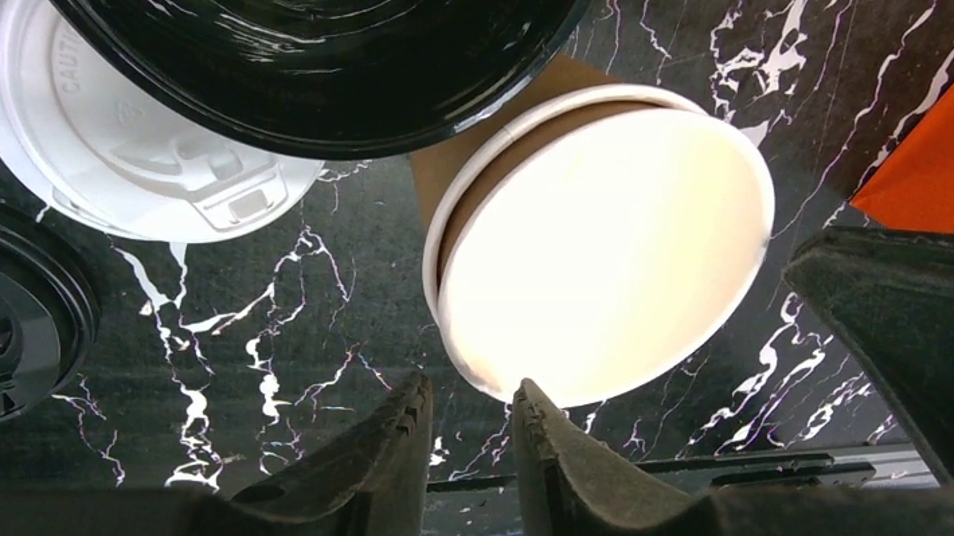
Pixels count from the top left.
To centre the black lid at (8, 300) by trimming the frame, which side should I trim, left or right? right
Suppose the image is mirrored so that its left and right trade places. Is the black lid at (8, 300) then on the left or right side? right
